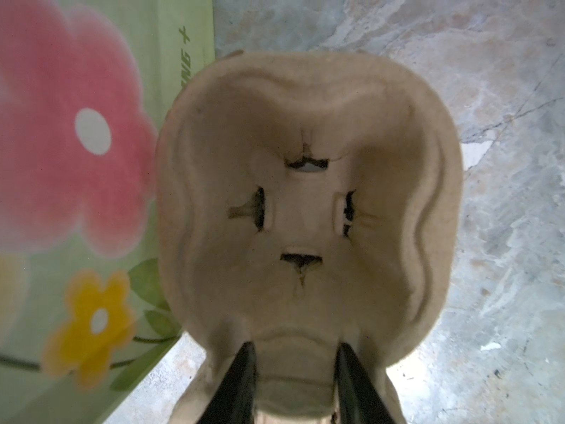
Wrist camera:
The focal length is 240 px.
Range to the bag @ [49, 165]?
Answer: about 5.9 cm
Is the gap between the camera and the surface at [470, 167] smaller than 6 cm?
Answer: no
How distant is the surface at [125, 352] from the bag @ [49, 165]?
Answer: about 5.7 cm
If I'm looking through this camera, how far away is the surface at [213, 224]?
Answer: about 9.5 cm
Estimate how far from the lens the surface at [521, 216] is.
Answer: about 13.5 cm
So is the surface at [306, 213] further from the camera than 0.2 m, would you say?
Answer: no
